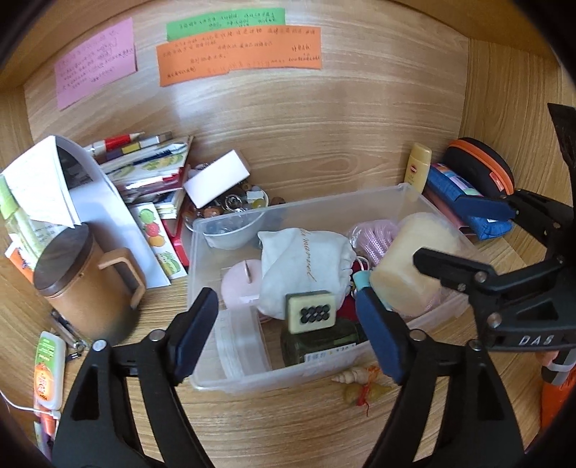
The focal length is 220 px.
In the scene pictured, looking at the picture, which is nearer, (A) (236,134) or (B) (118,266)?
(B) (118,266)

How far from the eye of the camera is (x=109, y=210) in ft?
0.515

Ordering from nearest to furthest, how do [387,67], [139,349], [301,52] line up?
[139,349] < [301,52] < [387,67]

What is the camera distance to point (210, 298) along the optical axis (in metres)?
0.101

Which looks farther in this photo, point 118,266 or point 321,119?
point 321,119

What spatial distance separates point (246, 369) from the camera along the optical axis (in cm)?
11.7

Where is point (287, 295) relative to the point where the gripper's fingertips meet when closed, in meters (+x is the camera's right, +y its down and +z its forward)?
(0.000, 0.009, 0.019)

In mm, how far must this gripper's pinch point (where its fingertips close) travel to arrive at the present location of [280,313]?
29

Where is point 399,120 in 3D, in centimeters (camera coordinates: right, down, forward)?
(18.6, -18.5, 30.0)

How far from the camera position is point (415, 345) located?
64 millimetres

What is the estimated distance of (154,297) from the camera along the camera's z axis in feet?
0.736

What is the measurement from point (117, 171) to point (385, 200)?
1.017ft

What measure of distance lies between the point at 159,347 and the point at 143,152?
0.213 metres

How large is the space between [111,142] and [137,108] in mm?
57

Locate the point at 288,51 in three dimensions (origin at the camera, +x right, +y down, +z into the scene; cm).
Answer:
(0.1, -22.7, 20.9)

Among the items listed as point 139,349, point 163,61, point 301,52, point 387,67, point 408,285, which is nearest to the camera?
point 139,349

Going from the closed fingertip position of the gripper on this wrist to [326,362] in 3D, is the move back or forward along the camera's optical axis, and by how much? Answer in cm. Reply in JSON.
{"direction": "back", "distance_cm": 2.3}

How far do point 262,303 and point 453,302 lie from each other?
0.142m

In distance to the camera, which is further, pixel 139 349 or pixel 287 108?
pixel 287 108

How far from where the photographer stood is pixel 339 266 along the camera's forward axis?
175 mm

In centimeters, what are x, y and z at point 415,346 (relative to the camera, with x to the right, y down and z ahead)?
(4.7, 4.2, 6.4)

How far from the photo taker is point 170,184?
0.182m

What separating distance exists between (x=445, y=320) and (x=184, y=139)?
365 millimetres

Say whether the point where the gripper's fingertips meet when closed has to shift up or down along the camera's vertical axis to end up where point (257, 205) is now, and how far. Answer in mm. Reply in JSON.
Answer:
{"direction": "up", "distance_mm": 66}

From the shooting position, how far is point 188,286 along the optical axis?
0.498ft

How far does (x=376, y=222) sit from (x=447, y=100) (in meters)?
0.312

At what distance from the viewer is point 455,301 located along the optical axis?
124 millimetres
